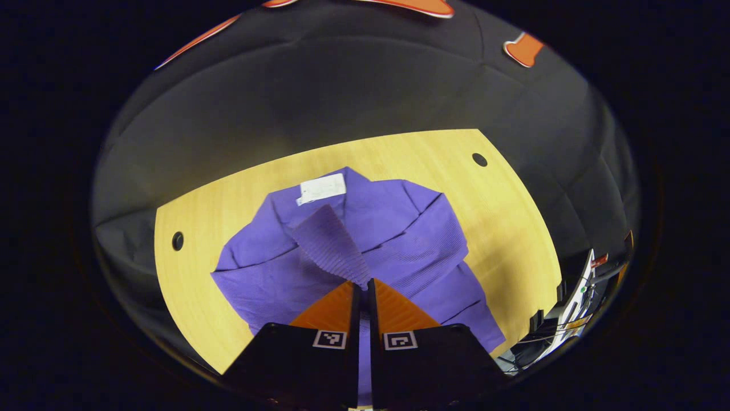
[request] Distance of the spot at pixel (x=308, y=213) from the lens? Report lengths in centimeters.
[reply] 34.8 cm
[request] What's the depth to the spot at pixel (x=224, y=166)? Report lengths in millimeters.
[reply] 331 mm
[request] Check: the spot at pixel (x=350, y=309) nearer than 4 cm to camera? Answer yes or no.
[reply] no
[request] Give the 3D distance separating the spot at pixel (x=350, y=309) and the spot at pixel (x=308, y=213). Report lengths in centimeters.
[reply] 27.8 cm
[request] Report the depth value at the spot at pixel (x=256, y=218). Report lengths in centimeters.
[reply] 33.4 cm
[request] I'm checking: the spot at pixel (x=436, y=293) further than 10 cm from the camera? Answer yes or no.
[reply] yes
